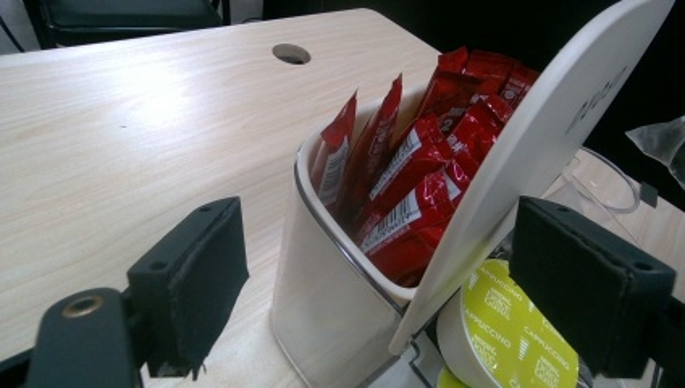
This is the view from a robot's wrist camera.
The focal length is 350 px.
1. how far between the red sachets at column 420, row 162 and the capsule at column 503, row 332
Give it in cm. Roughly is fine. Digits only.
7
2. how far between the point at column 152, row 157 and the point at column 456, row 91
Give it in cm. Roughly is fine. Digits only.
24
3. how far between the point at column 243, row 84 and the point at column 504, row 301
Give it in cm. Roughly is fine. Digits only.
34
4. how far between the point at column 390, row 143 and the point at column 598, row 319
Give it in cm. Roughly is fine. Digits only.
10
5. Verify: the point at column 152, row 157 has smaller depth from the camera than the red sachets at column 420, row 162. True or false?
false
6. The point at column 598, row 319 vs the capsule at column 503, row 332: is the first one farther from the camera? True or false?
false
